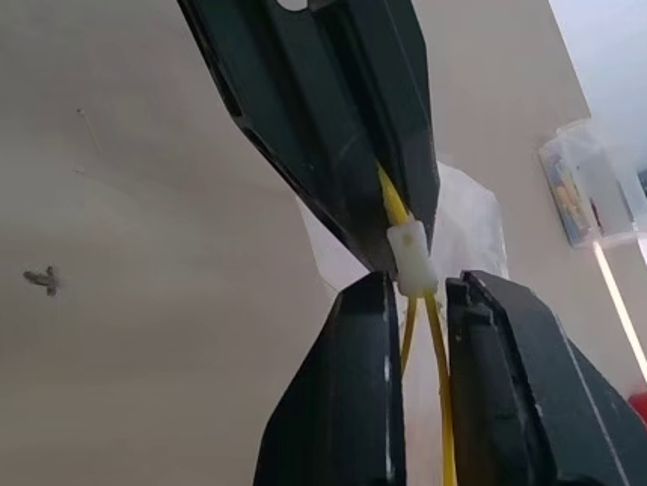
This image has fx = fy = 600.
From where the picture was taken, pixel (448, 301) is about 0.085 m away.
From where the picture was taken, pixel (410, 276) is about 0.107 m away.
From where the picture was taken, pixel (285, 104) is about 0.096 m away.
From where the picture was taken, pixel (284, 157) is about 0.098 m away.
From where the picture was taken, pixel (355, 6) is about 0.095 m away.
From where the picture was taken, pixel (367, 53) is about 0.097 m away.
